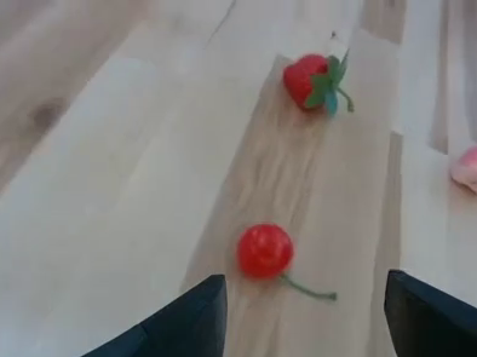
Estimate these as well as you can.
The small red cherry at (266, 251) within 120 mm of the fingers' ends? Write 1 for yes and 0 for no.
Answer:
1
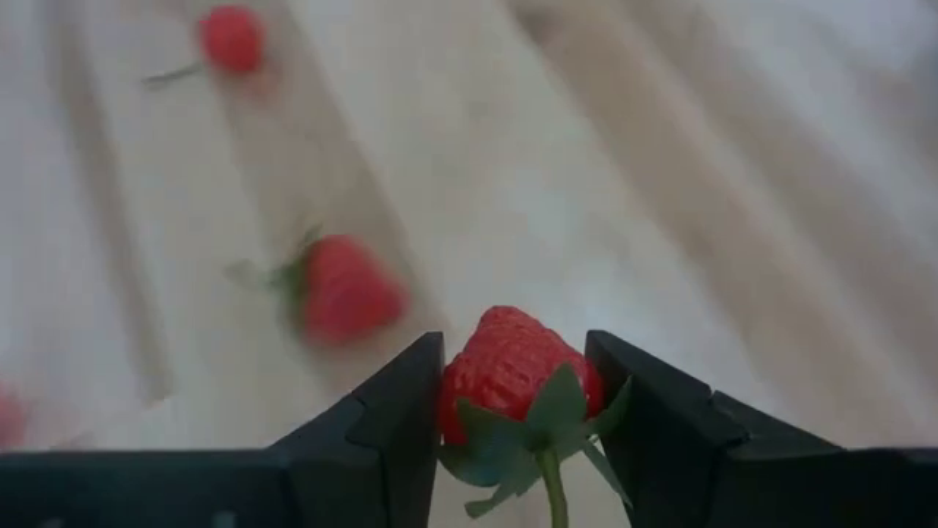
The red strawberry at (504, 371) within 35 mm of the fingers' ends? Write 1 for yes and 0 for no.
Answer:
1
